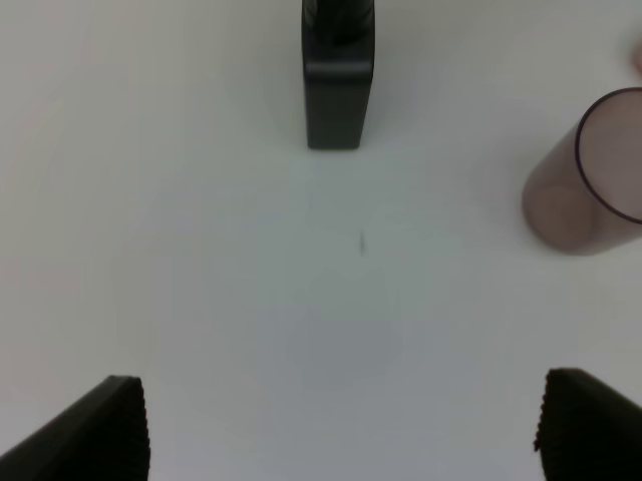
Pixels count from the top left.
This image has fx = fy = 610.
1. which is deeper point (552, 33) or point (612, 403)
point (552, 33)
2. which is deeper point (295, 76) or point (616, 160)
point (295, 76)
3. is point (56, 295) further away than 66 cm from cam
nope
